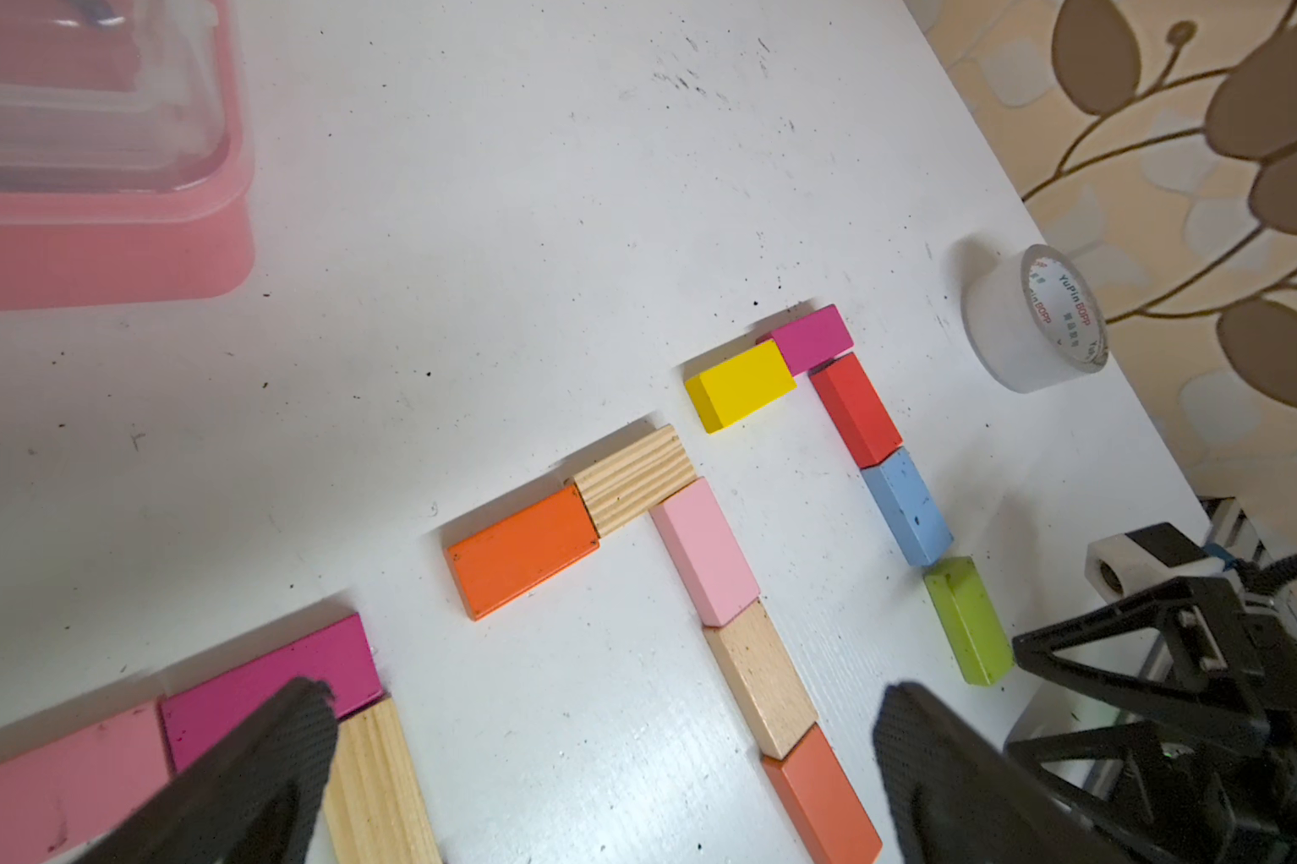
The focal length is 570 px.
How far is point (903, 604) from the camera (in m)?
0.327
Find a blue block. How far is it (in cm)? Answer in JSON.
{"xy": [895, 483], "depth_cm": 33.5}
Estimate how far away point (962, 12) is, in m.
0.565
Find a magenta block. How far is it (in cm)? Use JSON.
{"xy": [332, 658], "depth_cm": 19.7}
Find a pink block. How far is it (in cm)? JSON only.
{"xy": [692, 525], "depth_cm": 26.9}
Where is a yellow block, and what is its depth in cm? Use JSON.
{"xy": [749, 380], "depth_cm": 31.0}
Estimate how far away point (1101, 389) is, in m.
0.478
